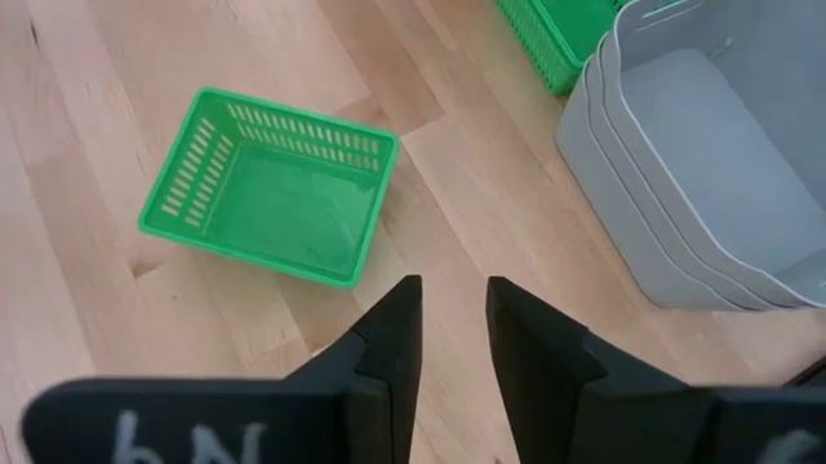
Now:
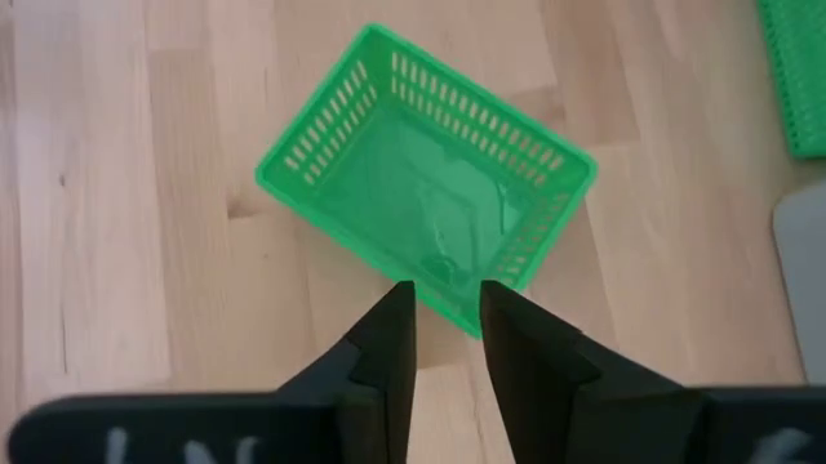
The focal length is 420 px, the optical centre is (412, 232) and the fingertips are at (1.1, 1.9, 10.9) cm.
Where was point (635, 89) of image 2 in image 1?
[430, 80]
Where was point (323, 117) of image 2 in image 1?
[186, 168]
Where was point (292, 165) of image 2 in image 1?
[171, 212]
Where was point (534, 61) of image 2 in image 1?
[348, 81]
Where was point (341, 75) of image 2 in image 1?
[189, 132]
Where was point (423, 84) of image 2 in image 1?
[261, 121]
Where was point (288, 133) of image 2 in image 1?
[156, 186]
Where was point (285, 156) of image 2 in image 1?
[161, 205]
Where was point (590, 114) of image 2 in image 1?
[402, 107]
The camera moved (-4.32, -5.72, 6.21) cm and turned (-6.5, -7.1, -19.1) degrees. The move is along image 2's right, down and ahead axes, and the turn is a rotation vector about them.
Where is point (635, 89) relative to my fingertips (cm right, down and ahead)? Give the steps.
Same point in image 1: (430, 80)
Lens distortion: small
Corrected for the turn = (430, 80) rotated by (6.5, 7.1, 19.1) degrees = (545, 45)
Shift in x = 545 - 635 = -90 px
Pixels from centre = 545 - 412 = 133 px
Depth = (focal length * move right - pixels from centre * move ahead) / shift = (420 * (-4.32) - 133 * 6.21) / (-90) = (-1814.4 - 825.93) / (-90) = -2640.33 / (-90) = 29.3 cm
Right of the camera ~ 15.7 cm
Down from the camera ~ -10.1 cm
Offset = (right, down, depth) - fingertips = (15.7, -10.1, 29.3) - (1.1, 1.9, 10.9) = (14.6, -12.0, 18.4) cm
Would the fingertips close on that exact spot? no
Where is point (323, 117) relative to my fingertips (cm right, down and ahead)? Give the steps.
Same point in image 1: (186, 168)
Lens distortion: small
Corrected for the turn = (186, 168) rotated by (6.5, 7.1, 19.1) degrees = (282, 62)
Shift in y = 62 - 117 = -55 px
Pixels from centre = 62 - 232 = -170 px
Depth = (focal length * move down - pixels from centre * move ahead) / shift = (420 * (-5.72) - (-170) * 6.21) / (-55) = (-2402.4 - (-1055.7)) / (-55) = -1346.7 / (-55) = 24.5 cm
Right of the camera = (x - centre x) * depth / focal length = (323 - 412) * 24.5 / 420 = -5.2 cm
Down from the camera = (y - centre y) * depth / focal length = (117 - 232) * 24.5 / 420 = -6.7 cm
Offset = (right, down, depth) - fingertips = (-5.2, -6.7, 24.5) - (1.1, 1.9, 10.9) = (-6.3, -8.6, 13.6) cm
Would the fingertips close on that exact spot? no
